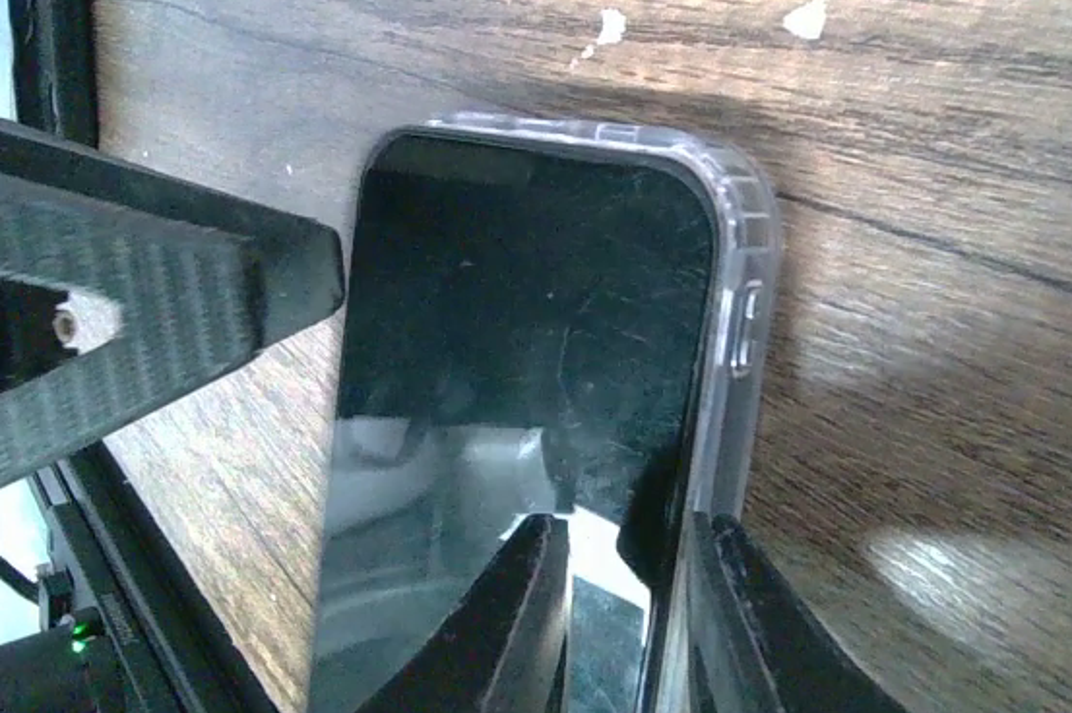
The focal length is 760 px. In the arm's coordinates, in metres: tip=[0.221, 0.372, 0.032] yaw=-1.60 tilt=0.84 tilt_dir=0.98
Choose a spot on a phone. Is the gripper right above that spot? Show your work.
Phone: at (563, 279)
Spot straight below the gripper: (646, 554)
Gap right in the picture ≈ -0.016 m
Gap up in the picture ≈ 0.035 m
Picture right, in the arm's axes = (cos(yaw), sin(yaw)) = (cos(-1.60), sin(-1.60)) = (-0.029, -1.000)
Picture up, in the arm's axes = (-sin(yaw), cos(yaw)) = (1.000, -0.029)
Move = gap right × picture right + gap up × picture up = -0.016 × (-0.029, -1.000) + 0.035 × (1.000, -0.029) = (0.035, 0.015) m
Goal = tip + move = (0.221, 0.372) + (0.035, 0.015) = (0.256, 0.387) m
Distance to move = √(0.035² + 0.015²) = 0.038 m
Lined up (within 0.02 m)? 0.038 ≥ 0.02, so no
